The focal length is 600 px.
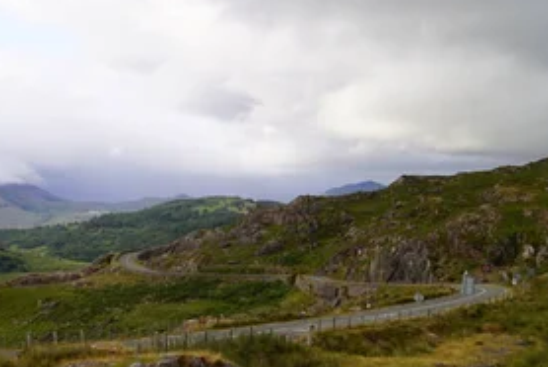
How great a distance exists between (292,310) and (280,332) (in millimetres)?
31447

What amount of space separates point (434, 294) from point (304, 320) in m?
22.2

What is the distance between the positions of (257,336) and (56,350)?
45.7 feet

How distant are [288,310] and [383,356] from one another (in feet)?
117

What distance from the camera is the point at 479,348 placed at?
1706 inches

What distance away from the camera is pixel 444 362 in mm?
38848

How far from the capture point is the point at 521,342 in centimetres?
4530

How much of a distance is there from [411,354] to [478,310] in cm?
1433

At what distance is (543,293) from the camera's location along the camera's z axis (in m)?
62.2

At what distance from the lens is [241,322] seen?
2079 inches

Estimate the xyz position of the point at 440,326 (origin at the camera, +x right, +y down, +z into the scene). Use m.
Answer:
(12.43, 11.16, 47.88)

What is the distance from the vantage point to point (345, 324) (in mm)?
46716

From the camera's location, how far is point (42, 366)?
949 inches

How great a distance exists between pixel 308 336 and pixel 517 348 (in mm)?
14559

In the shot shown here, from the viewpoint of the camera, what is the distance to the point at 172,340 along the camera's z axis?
40294mm

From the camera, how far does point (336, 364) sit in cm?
3455

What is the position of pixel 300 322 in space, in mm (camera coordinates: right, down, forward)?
(2092, 12157, 51935)

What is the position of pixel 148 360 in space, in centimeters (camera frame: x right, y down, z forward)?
(-432, 613, 1983)
